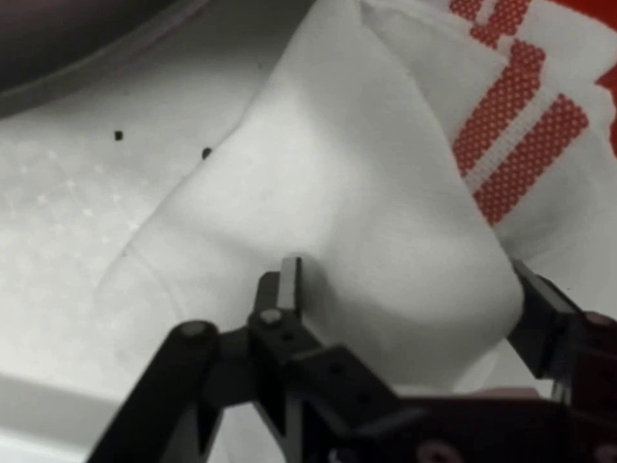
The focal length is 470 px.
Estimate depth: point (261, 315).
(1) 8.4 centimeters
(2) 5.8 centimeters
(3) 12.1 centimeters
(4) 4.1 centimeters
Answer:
(3) 12.1 centimeters
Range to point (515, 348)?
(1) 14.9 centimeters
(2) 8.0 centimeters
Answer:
(1) 14.9 centimeters
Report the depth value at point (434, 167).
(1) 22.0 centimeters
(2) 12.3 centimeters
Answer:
(2) 12.3 centimeters
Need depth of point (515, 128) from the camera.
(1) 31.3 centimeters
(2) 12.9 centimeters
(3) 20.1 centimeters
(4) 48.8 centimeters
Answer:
(2) 12.9 centimeters
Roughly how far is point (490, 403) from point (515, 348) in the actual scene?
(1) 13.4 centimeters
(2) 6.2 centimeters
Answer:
(2) 6.2 centimeters
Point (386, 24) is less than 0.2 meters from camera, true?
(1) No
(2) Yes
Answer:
(2) Yes
